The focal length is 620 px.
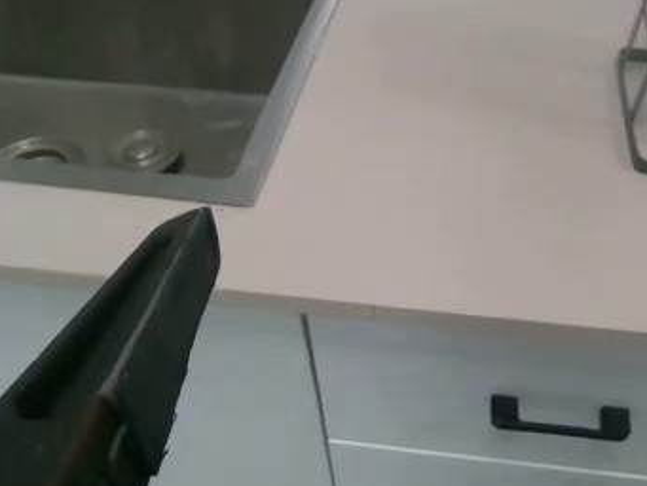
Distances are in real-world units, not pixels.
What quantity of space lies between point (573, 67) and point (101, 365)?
47.5cm

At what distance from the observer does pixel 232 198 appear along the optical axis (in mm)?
393

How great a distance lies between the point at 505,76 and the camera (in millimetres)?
469

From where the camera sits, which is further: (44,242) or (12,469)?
(44,242)

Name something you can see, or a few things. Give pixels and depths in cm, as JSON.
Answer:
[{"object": "drawer fronts", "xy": [560, 378], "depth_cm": 38.0}]

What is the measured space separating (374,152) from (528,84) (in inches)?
5.71

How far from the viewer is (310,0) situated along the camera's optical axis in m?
0.653

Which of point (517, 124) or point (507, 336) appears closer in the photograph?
point (507, 336)

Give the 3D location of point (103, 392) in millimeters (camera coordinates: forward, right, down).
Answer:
(84, -29, 20)

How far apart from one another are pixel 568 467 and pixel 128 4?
0.658m

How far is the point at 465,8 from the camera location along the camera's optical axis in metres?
0.541

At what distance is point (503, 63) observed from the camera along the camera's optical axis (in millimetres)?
482

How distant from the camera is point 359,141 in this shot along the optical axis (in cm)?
42.4

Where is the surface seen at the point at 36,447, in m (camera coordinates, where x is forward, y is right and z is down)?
(0.077, -0.034, 0.024)

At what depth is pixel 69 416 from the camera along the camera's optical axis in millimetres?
81

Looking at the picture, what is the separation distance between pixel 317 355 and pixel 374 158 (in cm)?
13.5

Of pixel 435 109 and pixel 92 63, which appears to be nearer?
pixel 435 109

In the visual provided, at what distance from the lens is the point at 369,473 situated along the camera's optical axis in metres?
0.572
